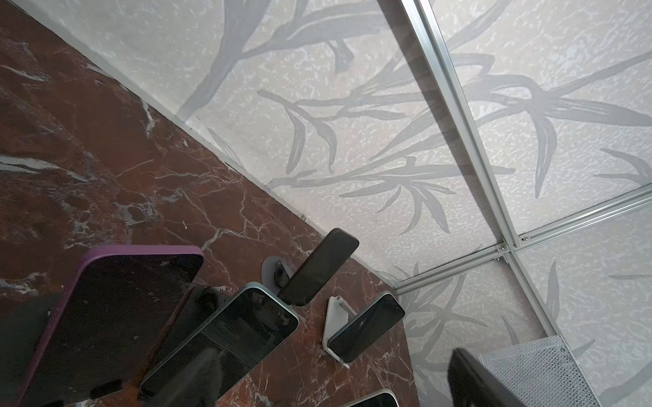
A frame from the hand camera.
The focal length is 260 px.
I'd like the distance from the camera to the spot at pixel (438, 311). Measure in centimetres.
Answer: About 83.0 centimetres from the camera.
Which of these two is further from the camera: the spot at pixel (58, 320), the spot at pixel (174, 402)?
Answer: That would be the spot at pixel (58, 320).
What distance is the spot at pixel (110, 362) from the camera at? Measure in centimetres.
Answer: I'd estimate 20.3 centimetres.
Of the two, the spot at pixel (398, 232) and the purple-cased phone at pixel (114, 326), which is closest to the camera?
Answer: The purple-cased phone at pixel (114, 326) is closest.
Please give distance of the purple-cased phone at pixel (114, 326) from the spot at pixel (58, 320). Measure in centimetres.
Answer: Around 3.5 centimetres, point to point.
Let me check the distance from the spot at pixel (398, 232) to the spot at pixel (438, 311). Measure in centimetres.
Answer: My estimate is 30.7 centimetres.
